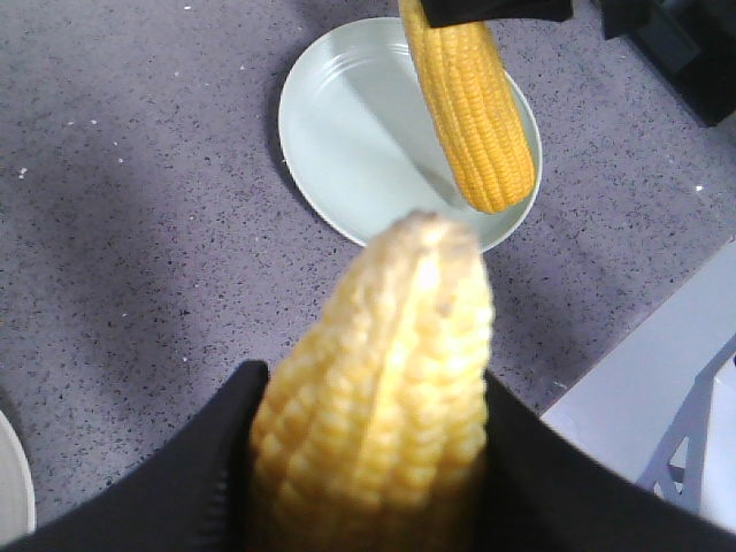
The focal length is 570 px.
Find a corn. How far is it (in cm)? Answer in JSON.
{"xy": [369, 436], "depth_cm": 8.2}
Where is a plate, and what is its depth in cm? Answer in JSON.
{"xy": [363, 155], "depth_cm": 41.7}
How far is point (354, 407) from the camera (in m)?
0.083
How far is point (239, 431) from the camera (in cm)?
9.1
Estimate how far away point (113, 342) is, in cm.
34.4
